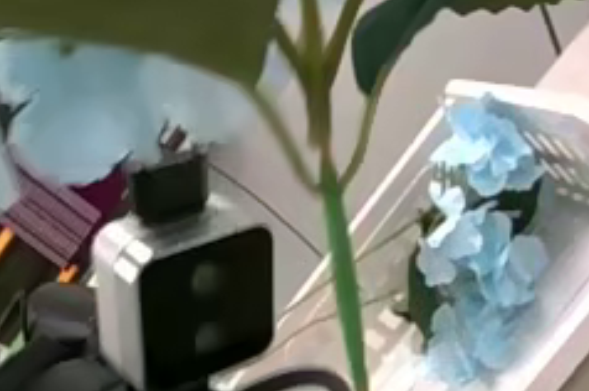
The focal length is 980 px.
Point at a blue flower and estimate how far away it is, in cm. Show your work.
Pixel: (491, 154)
Opposite edges: (448, 118), (520, 190)
Size in pixels = √((520 - 448)² + (190 - 118)²) = 102 px
Actual size ≈ 8.2 cm
Depth = focal length × actual size / size in pixels = 980 × 8.2 / 102 = 78.8 cm
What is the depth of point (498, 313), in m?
0.751
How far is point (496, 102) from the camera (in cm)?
75.9
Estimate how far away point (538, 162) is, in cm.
82.3
